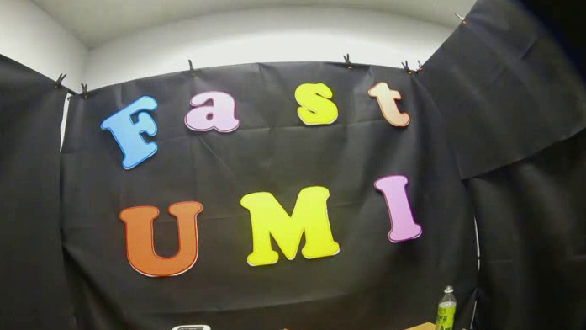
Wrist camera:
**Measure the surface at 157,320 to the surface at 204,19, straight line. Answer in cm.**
228.3 cm.

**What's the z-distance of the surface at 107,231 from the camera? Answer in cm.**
78.3 cm.

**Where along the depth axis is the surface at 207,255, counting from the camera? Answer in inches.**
33.3 in.

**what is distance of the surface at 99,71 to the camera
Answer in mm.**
1581 mm.

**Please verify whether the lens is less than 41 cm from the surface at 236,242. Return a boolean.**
False

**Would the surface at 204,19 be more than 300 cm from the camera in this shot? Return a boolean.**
False

